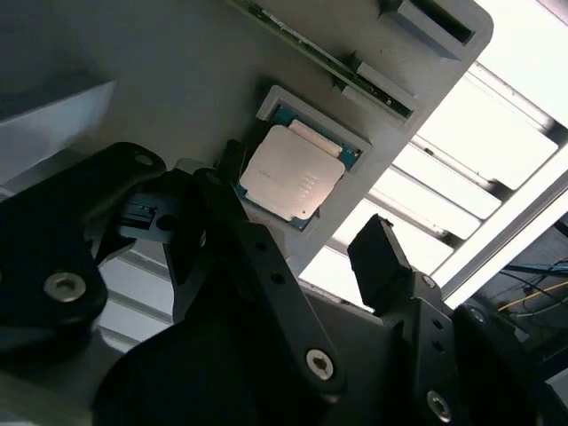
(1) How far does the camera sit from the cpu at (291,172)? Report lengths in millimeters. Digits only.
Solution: 175
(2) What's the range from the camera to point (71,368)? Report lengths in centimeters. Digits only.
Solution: 5.5
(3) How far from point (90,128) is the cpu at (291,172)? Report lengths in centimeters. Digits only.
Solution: 10.5
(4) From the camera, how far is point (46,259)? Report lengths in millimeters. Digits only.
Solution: 61
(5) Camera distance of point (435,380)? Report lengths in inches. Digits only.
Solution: 2.8
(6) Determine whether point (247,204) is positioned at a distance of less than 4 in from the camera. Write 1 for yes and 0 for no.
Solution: 0
